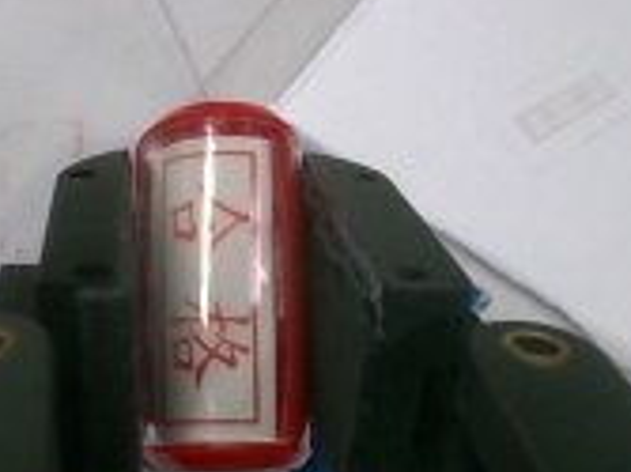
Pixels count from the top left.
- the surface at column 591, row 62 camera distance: 262 mm
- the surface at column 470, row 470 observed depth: 82 mm
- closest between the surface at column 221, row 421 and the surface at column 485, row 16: the surface at column 221, row 421
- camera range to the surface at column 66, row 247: 88 mm
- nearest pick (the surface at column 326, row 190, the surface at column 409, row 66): the surface at column 326, row 190
